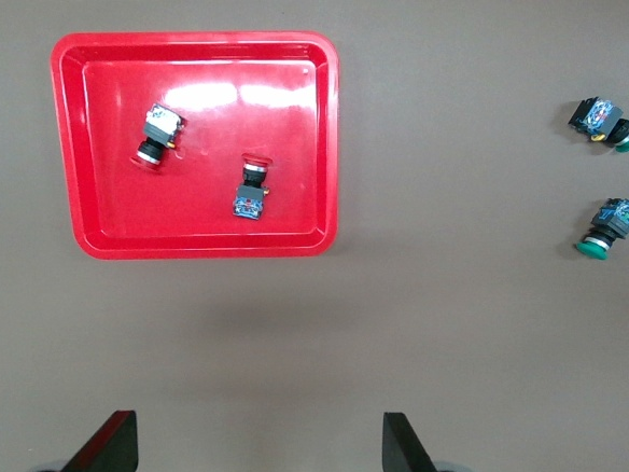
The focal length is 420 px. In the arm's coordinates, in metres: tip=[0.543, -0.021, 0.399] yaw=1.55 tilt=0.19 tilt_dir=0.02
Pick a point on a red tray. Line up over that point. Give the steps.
Red tray: at (252, 92)
Going straight down, the gripper lands at: (277, 226)
Gap right in the picture ≈ -0.027 m
Gap up in the picture ≈ 0.168 m
Picture right, in the arm's axes = (cos(yaw), sin(yaw)) = (cos(1.55), sin(1.55)) = (0.021, 1.000)
Picture up, in the arm's axes = (-sin(yaw), cos(yaw)) = (-1.000, 0.021)
Move = gap right * picture right + gap up * picture up = -0.027 * (0.021, 1.000) + 0.168 * (-1.000, 0.021) = (-0.169, -0.023) m
Goal = tip + move = (0.543, -0.021) + (-0.169, -0.023) = (0.374, -0.044) m
Length of the move = sqrt((-0.169)^2 + (-0.023)^2) = 0.171 m
Already lined up (within 0.02 m)? 0.171 >= 0.02, so no
